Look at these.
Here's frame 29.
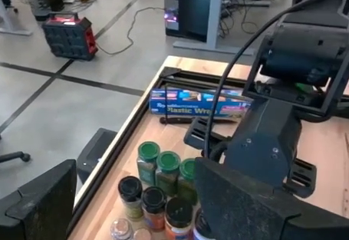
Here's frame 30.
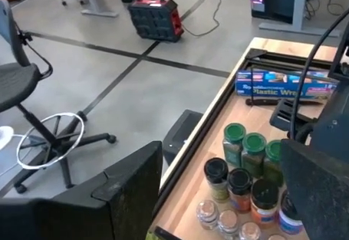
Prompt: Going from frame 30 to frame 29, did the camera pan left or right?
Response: right

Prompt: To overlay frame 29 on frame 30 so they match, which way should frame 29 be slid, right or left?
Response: right

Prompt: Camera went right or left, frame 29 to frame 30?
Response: left

